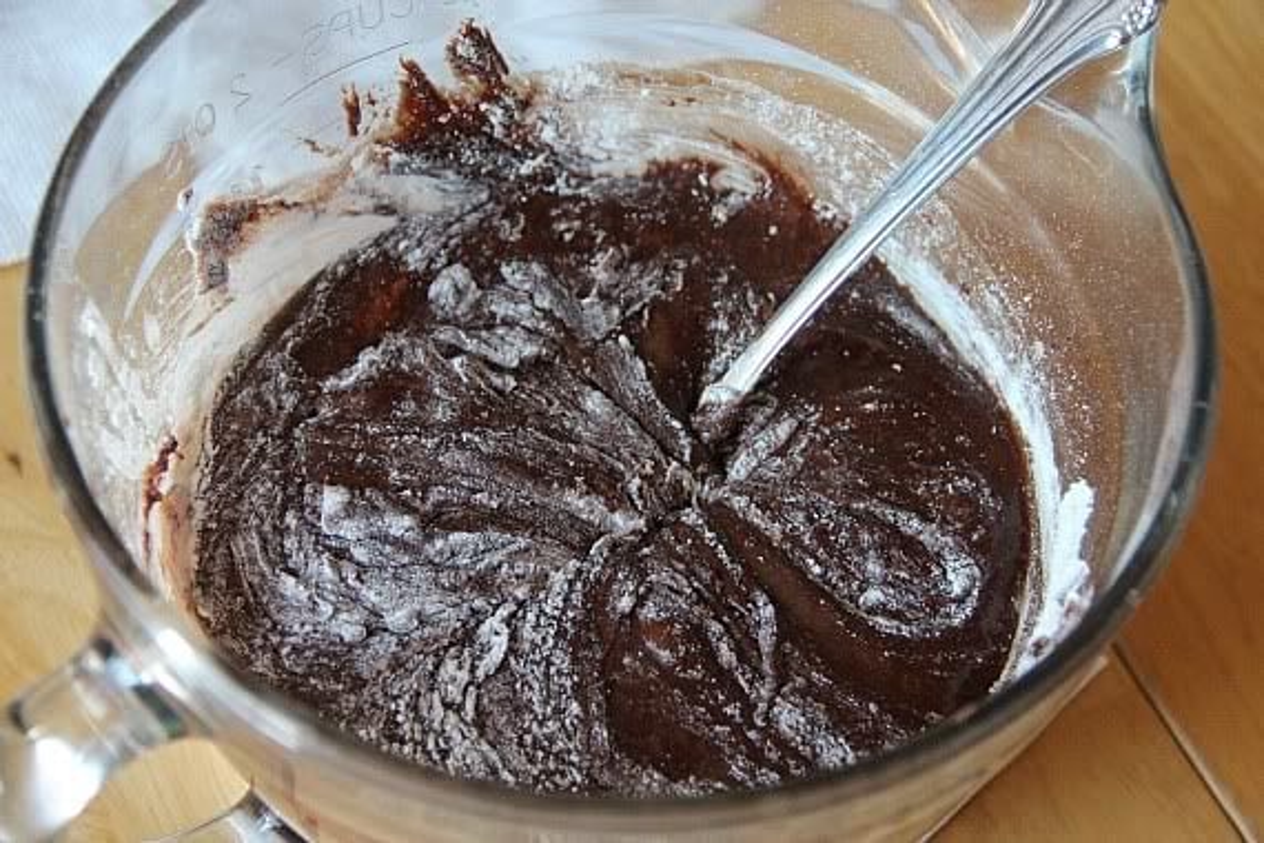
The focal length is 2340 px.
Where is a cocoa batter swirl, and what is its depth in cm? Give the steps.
Location: (586, 493)
Endpoints: (227, 387), (1018, 580)
Span in the image = √((1018 - 227)² + (580 - 387)²) = 814 px
Real span ≈ 14.0 cm
Depth = focal length · real span / span in the image = 2340 · 14.0 / 814 = 40.2 cm
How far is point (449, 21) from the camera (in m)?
0.433
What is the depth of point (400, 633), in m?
0.383
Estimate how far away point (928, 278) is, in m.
0.442
